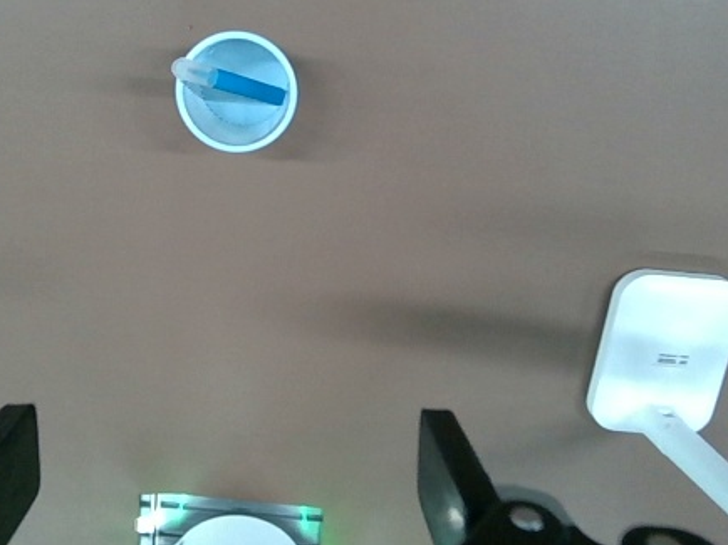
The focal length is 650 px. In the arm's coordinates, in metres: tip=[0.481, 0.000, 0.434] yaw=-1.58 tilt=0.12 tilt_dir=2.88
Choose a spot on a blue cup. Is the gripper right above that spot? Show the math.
Blue cup: pixel (235, 128)
Spot straight below the gripper: (275, 143)
Gap right in the image ≈ -0.033 m
Gap up in the image ≈ 0.018 m
Image right, in the arm's axes = (cos(yaw), sin(yaw)) = (cos(-1.58), sin(-1.58)) = (-0.009, -1.000)
Image up, in the arm's axes = (-sin(yaw), cos(yaw)) = (1.000, -0.009)
Move = gap right · image right + gap up · image up = -0.033 · (-0.009, -1.000) + 0.018 · (1.000, -0.009) = (0.018, 0.033) m
Target = tip + move = (0.481, 0.000) + (0.018, 0.033) = (0.499, 0.033) m
Length of the move = √(0.018² + 0.033²) = 0.038 m
Lined up (within 0.02 m)? 0.038 ≥ 0.02, so no
